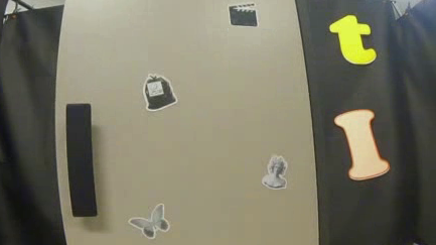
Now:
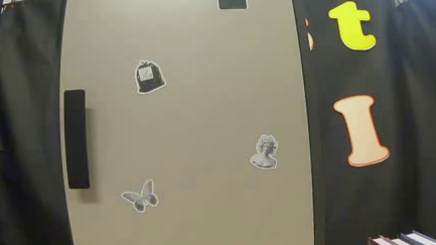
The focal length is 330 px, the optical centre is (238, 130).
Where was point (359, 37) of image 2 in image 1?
[360, 51]
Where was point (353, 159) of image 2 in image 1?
[354, 173]
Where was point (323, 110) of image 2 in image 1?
[325, 125]
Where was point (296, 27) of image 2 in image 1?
[302, 43]
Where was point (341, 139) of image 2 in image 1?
[342, 153]
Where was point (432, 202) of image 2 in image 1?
[432, 215]
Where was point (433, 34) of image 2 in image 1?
[433, 48]
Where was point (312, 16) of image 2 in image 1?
[316, 31]
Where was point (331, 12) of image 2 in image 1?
[332, 26]
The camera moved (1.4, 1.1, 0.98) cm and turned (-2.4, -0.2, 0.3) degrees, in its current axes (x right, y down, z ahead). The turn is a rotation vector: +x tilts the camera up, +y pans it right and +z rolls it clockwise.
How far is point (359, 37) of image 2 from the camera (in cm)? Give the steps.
Same point in image 1: (360, 51)
Lens distortion: too large to triangulate
Depth by eye ≈ 171.8 cm
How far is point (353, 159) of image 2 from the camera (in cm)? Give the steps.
Same point in image 1: (354, 173)
Lens distortion: too large to triangulate
Depth by eye ≈ 143.6 cm
